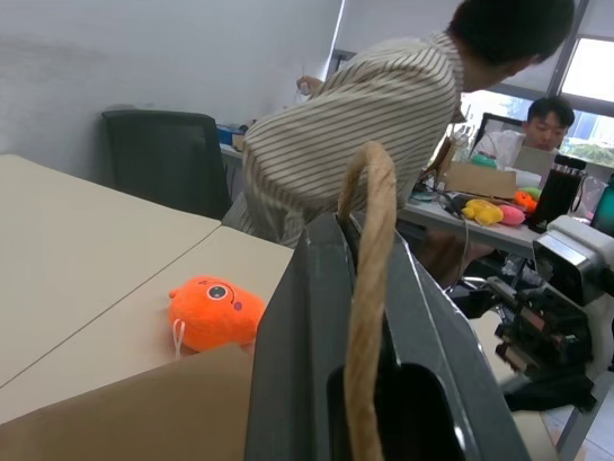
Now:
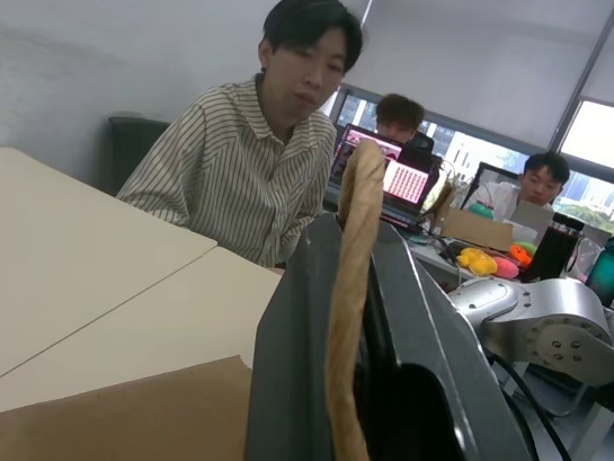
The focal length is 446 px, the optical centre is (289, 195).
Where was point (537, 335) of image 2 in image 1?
moved
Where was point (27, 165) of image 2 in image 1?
[27, 169]
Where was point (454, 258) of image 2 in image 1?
[459, 211]
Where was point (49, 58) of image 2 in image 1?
[33, 61]
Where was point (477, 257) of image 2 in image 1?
[482, 208]
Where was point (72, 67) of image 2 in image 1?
[58, 67]
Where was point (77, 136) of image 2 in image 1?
[73, 135]
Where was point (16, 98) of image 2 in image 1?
[8, 105]
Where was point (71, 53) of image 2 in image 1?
[55, 53]
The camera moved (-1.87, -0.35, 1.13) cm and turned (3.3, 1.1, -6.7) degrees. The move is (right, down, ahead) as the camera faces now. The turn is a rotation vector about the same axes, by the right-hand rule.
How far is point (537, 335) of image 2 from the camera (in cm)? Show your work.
Same point in image 1: it moved, so can't triangulate
Estimated depth ≈ 32.0 cm
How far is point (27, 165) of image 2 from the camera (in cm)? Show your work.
Same point in image 1: (27, 169)
Lens distortion: small
Without the rotation = (27, 169) rotated by (-3.3, -1.1, 6.7) degrees = (20, 163)
Parallax in x = 20 - 27 = -7 px, too small to triangulate
Estimated depth ≈ 72.2 cm
